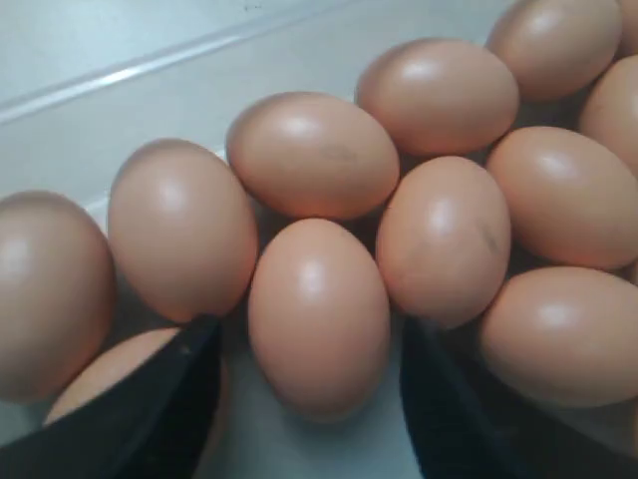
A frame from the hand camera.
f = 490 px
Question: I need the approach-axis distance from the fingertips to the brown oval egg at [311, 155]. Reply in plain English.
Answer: Approx. 1.9 inches.

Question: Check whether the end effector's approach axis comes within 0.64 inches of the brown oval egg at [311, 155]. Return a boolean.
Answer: false

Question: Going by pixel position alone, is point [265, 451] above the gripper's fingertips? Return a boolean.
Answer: False.

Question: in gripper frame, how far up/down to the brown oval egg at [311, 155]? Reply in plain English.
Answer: The gripper should go 1.5 inches up.

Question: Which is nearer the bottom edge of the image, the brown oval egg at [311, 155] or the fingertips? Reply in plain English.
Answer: The fingertips are nearer the bottom of the image than the brown oval egg at [311, 155].

